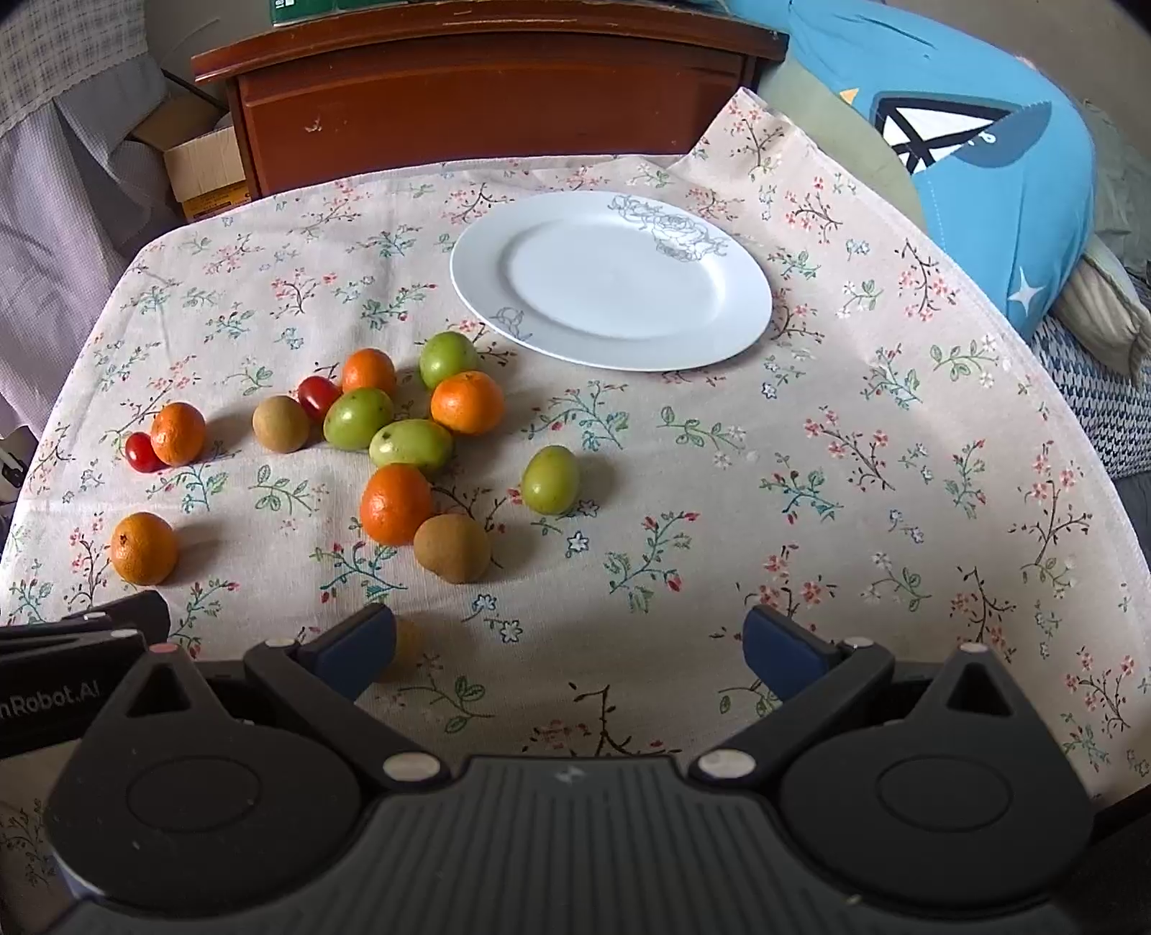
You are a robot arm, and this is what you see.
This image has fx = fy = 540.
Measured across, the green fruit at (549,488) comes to 2.3 cm.
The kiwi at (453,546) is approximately 2.9 cm in width.
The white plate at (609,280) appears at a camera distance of 32.5 cm.
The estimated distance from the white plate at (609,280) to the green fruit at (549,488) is 17.4 cm.
